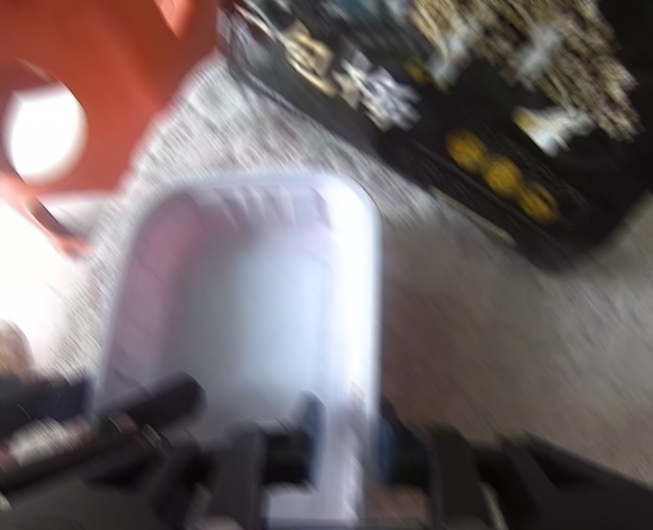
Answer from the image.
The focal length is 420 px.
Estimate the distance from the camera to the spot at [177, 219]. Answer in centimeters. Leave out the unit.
18.0
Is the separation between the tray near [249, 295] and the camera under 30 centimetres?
yep
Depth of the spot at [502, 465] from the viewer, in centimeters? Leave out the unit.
7.8
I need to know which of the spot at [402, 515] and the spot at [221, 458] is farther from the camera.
spot at [402, 515]
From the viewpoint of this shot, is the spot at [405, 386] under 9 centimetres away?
nope
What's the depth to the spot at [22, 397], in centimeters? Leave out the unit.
12.4
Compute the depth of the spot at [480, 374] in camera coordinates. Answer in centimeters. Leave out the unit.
21.2
